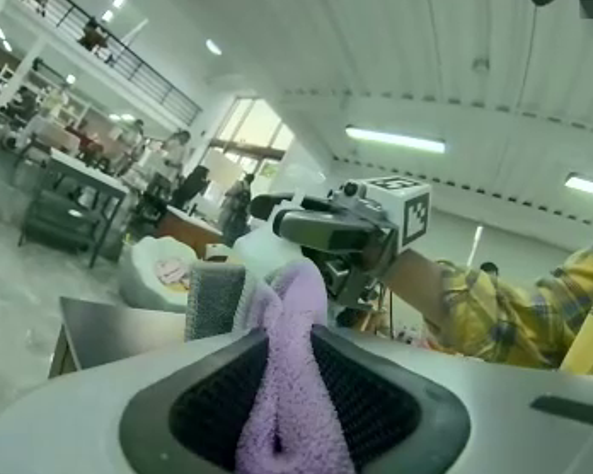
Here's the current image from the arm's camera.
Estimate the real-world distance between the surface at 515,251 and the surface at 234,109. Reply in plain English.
The estimated distance from the surface at 234,109 to the surface at 515,251 is 254.5 in.
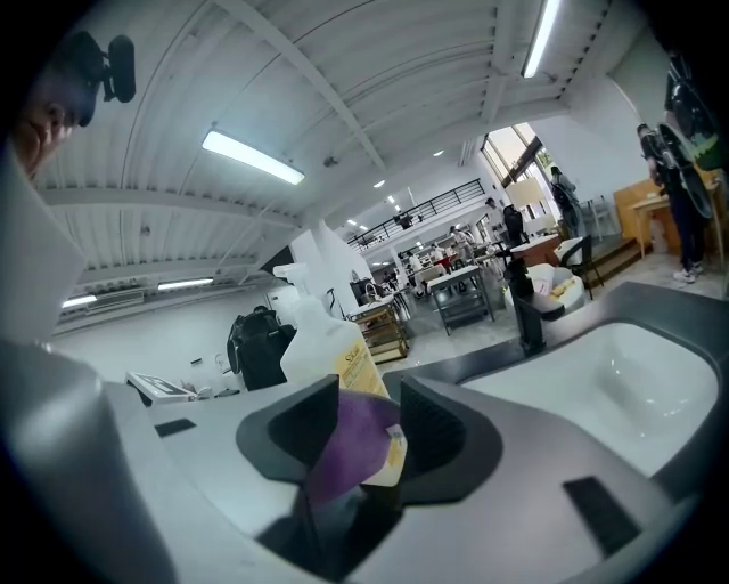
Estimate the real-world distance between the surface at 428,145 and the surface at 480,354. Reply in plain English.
The estimated distance from the surface at 480,354 to the surface at 428,145 is 127.1 in.
